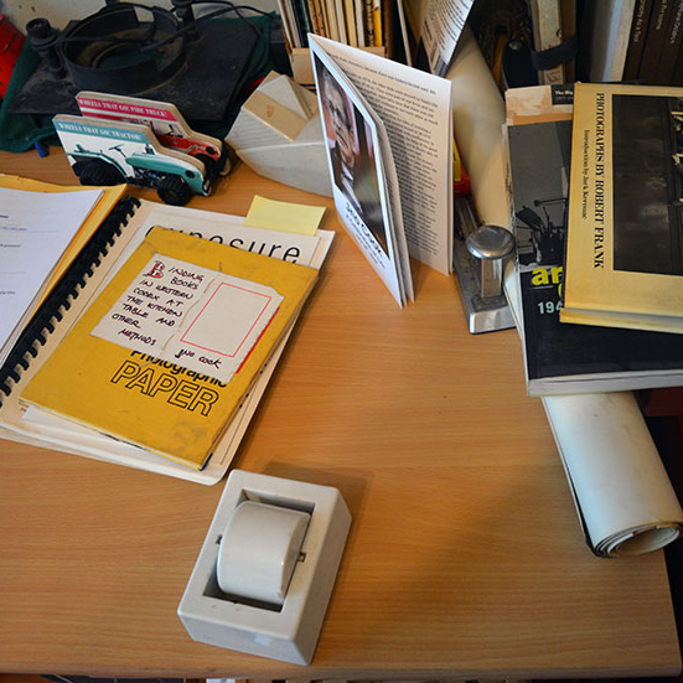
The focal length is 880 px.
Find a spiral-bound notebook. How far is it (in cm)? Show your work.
Location: (77, 303)
Edge pixels: (10, 439), (327, 231)
Span in the image = √((327 − 10)² + (439 − 231)²) = 379 px
Actual span ≈ 29.8 cm
Distance from the camera = focal length × actual span ÷ span in the image = 880 × 29.8 ÷ 379 = 69.2 cm
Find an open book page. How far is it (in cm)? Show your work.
Location: (360, 171)
Edge pixels: (317, 37), (399, 305)
Span in the image = √((399 − 317)² + (305 − 37)²) = 280 px
Actual span ≈ 21.2 cm
Distance from the camera = focal length × actual span ÷ span in the image = 880 × 21.2 ÷ 280 = 66.6 cm
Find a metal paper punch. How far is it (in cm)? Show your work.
Location: (481, 269)
Edge pixels: (466, 197), (491, 331)
Span in the image = √((491 − 466)² + (331 − 197)²) = 136 px
Actual span ≈ 10.5 cm
Distance from the camera = focal length × actual span ÷ span in the image = 880 × 10.5 ÷ 136 = 67.9 cm
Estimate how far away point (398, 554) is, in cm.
58.7
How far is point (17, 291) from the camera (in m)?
0.71
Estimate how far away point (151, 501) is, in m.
0.62
